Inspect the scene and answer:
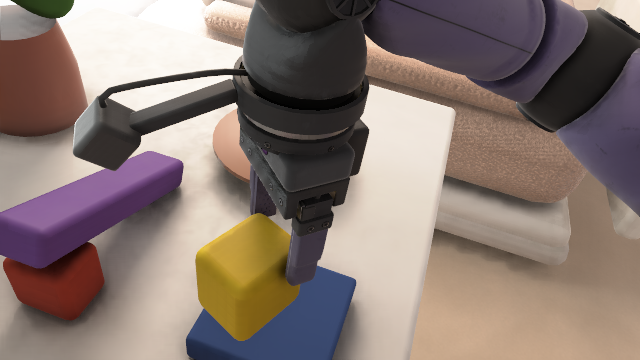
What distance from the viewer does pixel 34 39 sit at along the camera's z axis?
54.6cm

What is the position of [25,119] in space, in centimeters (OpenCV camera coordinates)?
(-35.0, -7.2, 58.4)

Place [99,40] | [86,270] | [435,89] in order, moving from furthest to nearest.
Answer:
[435,89] → [99,40] → [86,270]

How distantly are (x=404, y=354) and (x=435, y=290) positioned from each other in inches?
50.99

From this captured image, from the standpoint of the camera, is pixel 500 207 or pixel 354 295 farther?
pixel 500 207

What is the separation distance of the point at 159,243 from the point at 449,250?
1.493 meters

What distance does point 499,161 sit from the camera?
1.614 meters

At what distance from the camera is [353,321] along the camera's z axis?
1.549 ft

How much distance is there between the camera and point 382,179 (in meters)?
0.633

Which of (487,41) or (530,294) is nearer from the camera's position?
(487,41)

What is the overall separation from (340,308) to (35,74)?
432mm

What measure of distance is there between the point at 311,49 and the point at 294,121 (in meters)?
0.035

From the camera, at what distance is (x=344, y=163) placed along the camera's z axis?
25.7 cm

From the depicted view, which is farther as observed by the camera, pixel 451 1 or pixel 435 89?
pixel 435 89

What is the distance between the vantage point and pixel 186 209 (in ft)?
1.799

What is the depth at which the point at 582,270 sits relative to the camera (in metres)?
1.856

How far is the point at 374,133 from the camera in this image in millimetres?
705

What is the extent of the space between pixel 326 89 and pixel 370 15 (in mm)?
38

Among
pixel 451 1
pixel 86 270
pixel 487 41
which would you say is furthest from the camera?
pixel 86 270

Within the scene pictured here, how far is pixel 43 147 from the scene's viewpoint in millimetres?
590

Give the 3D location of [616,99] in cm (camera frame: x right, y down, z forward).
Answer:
(17.7, -4.8, 29.3)

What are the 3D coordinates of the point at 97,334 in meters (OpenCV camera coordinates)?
(-0.194, 0.134, 0.427)

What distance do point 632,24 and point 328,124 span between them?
237.9cm
